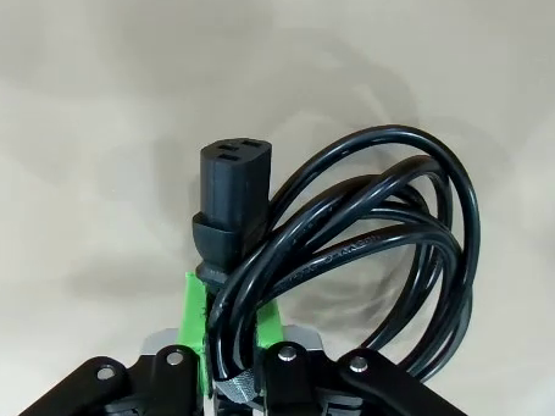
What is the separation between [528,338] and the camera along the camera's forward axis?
8.44 inches

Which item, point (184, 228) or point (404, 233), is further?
point (184, 228)

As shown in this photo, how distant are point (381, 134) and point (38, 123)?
121mm

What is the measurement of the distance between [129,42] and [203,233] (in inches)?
2.76

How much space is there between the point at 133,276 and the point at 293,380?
0.099m

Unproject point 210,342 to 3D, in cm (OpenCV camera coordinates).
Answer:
(-2.0, 4.0, 12.8)

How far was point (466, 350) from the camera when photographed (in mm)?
211

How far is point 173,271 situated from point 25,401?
13.2 centimetres

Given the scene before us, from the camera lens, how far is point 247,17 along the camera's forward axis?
0.137m

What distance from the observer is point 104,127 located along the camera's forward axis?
0.484ft

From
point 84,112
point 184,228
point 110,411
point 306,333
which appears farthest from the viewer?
point 184,228

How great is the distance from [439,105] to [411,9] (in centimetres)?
3.7

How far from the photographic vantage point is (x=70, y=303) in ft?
0.581

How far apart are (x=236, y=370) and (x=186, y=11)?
0.383 ft

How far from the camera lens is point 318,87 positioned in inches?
5.89

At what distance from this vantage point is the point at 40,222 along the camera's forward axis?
0.160m

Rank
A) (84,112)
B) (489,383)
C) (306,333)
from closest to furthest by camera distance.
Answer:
(306,333)
(84,112)
(489,383)

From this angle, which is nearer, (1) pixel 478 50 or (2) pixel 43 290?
(1) pixel 478 50

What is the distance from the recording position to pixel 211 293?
0.135m

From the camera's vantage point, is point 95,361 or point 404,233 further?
point 404,233

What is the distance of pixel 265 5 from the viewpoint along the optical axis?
0.447 ft

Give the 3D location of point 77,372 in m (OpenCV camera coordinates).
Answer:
(-0.048, 0.041, 0.095)

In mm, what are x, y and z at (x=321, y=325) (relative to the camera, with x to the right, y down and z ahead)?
(20, 52, 192)
